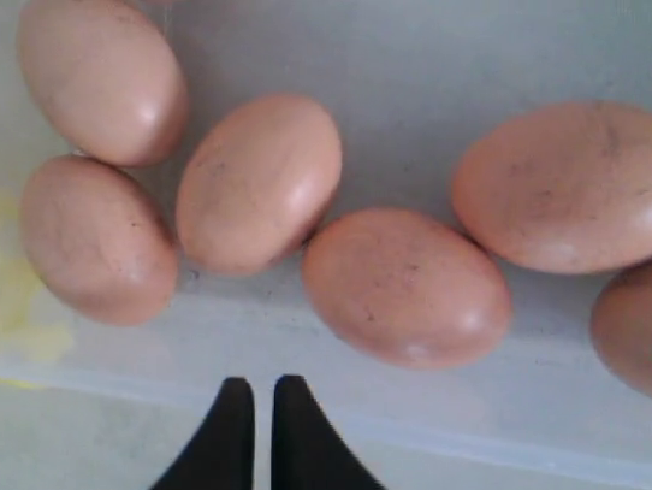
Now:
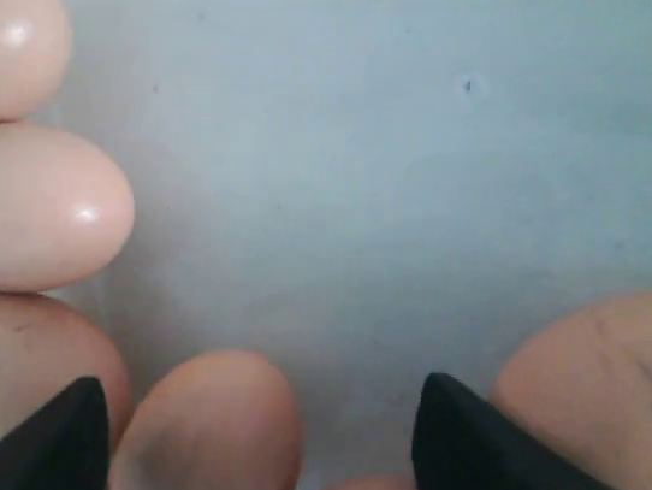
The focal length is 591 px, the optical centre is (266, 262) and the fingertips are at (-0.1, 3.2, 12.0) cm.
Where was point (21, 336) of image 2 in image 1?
[121, 27]
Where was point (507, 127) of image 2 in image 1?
out of view
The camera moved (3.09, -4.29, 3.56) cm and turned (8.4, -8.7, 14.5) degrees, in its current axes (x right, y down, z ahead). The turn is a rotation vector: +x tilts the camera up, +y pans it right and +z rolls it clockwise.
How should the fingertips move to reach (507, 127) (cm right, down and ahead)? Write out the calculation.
Match in image 1: out of view, so can't triangulate
Depth ≈ 13.6 cm
Right of the camera = (x - centre x) × depth / focal length = (507 - 266) × 13.6 / 591 = 5.5 cm
Down from the camera = (y - centre y) × depth / focal length = (127 - 262) × 13.6 / 591 = -3.1 cm
From the fingertips = (right, down, depth) - fingertips = (5.5, -3.1, 13.6) - (-0.1, 3.2, 12.0) = (5.6, -6.3, 1.6) cm
Would closing now pinch that exact spot? no
